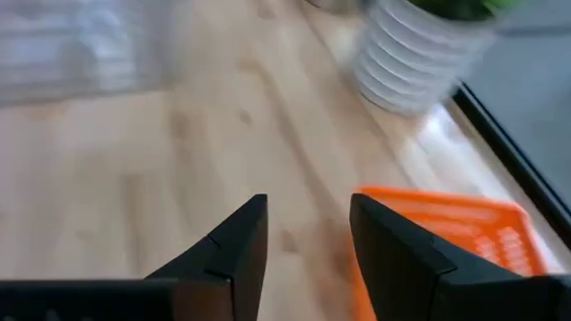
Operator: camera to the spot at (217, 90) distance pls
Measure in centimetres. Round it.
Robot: Approximately 37 cm
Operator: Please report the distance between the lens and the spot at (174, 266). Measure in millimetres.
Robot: Approximately 63 mm
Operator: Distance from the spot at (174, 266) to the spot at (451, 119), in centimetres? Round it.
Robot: Approximately 42 cm
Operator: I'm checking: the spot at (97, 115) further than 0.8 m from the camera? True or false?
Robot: False
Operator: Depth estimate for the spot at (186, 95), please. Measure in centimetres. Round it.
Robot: Approximately 36 cm
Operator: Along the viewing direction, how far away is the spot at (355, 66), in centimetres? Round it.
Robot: Approximately 40 cm
